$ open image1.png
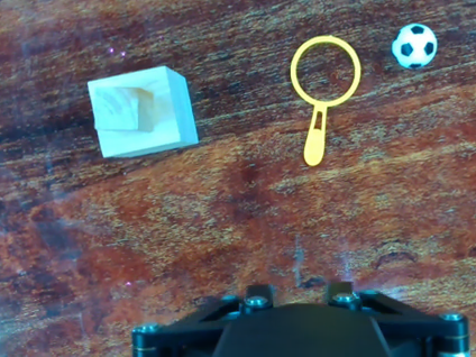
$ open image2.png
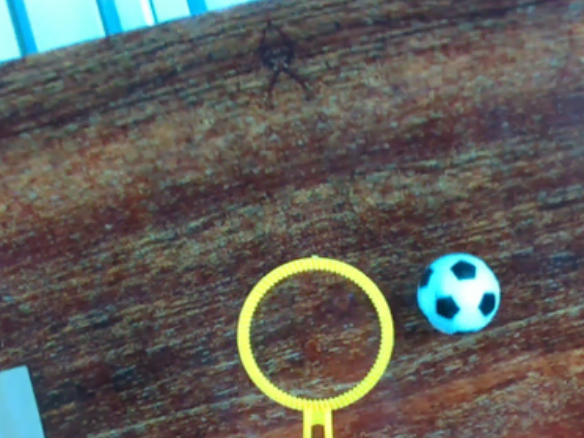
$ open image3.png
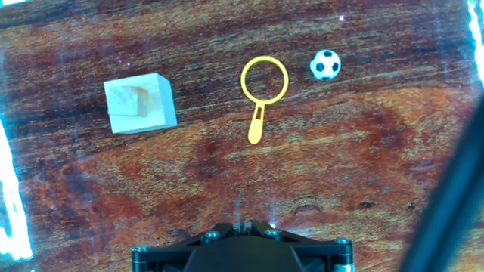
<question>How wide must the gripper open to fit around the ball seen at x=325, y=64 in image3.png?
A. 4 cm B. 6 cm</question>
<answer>A. 4 cm</answer>
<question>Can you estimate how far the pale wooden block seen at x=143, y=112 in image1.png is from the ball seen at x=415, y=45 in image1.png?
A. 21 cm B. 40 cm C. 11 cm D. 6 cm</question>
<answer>A. 21 cm</answer>
